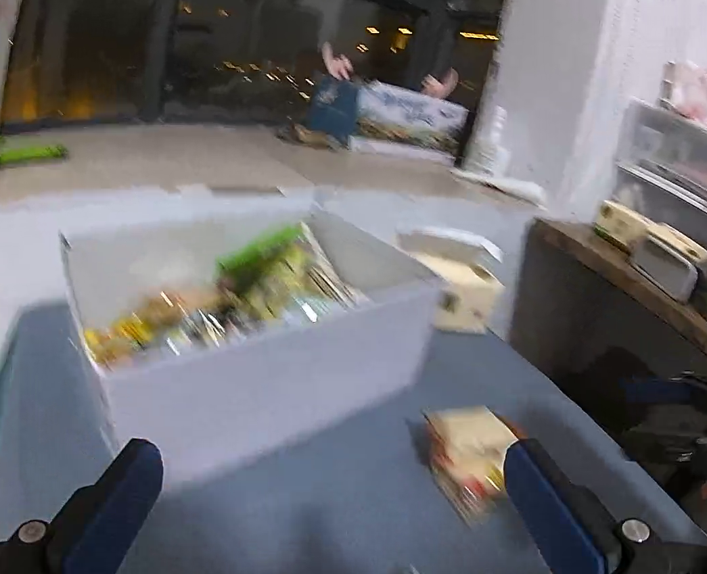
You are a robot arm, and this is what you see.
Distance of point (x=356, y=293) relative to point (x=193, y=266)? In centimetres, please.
About 17.5 centimetres
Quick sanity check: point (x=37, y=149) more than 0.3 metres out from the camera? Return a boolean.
True
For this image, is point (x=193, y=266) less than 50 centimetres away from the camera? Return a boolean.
True
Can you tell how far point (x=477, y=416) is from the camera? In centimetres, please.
About 33.4 centimetres
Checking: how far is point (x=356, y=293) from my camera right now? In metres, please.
About 0.452 metres
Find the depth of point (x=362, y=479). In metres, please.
About 0.297 metres
